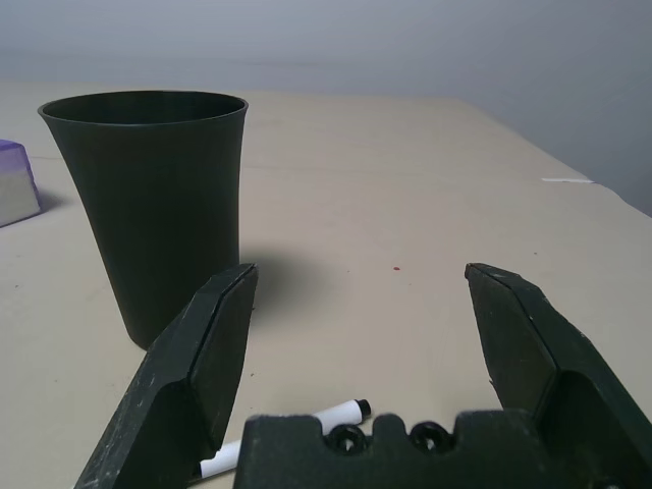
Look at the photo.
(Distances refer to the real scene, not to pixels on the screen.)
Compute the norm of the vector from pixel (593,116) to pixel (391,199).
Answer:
~129.8 cm
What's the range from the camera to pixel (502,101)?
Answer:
~131.7 cm
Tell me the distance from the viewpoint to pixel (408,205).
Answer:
~37.2 cm
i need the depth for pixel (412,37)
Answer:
~125.2 cm
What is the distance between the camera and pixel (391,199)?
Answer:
~38.4 cm
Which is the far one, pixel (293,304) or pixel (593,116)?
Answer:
pixel (593,116)
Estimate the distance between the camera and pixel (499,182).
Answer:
~43.6 cm
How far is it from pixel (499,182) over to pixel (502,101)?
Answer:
~104.5 cm
